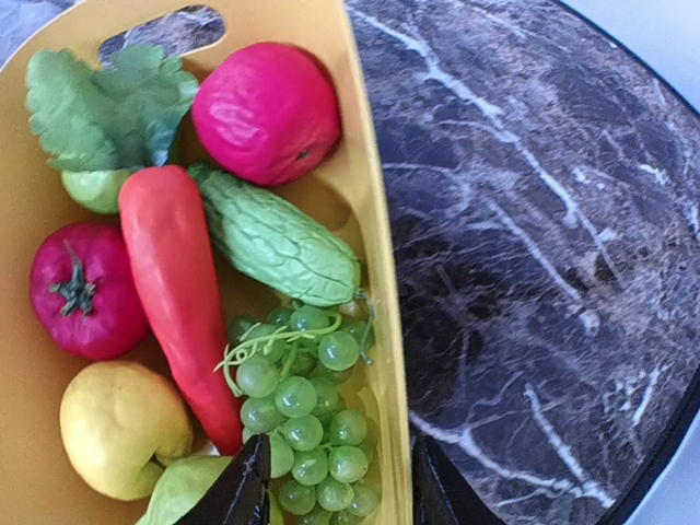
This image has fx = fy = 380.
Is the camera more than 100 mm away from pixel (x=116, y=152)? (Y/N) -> Y
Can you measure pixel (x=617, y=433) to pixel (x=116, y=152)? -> ~341 mm
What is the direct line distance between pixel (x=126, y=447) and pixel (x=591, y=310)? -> approx 263 mm
